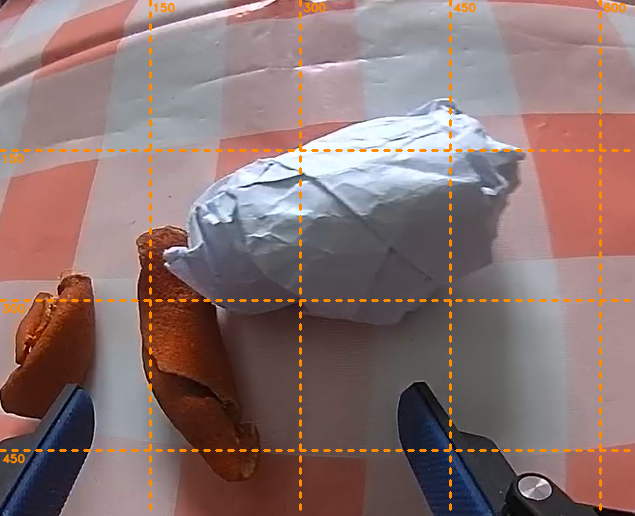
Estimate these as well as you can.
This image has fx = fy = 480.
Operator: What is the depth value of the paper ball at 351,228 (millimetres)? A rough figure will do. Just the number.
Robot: 102
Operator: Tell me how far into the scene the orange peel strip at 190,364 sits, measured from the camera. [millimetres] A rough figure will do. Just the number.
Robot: 122
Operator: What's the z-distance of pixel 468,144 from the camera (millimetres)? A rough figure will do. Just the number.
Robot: 104
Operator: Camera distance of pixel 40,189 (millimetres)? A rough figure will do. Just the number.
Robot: 189
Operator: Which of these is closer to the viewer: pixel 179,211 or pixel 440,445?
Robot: pixel 440,445
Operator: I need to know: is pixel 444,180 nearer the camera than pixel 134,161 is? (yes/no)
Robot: Yes.
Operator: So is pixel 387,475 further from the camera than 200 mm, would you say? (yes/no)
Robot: No.
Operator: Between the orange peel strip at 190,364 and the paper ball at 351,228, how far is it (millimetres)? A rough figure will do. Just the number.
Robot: 56
